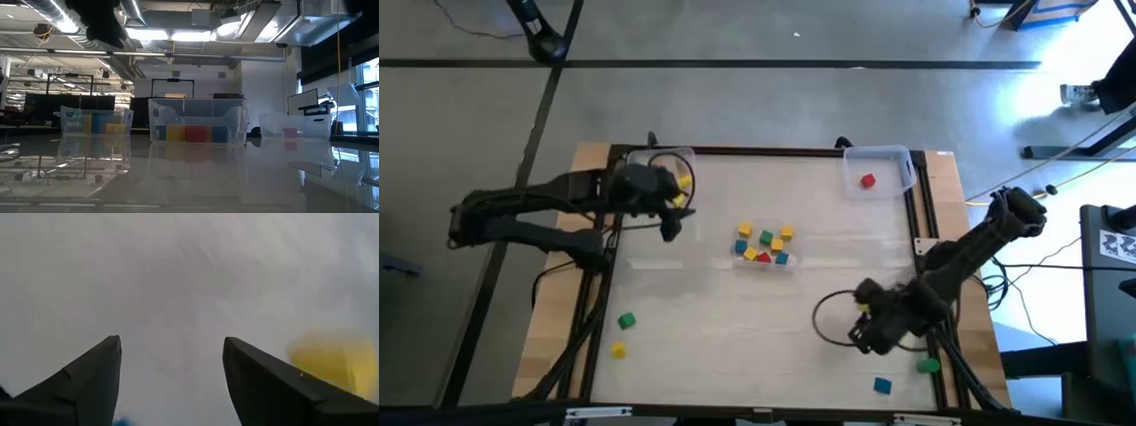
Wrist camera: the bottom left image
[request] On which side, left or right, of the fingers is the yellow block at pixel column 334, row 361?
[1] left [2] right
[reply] 2
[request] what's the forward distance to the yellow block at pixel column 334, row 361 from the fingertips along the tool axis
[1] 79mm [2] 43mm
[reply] 1
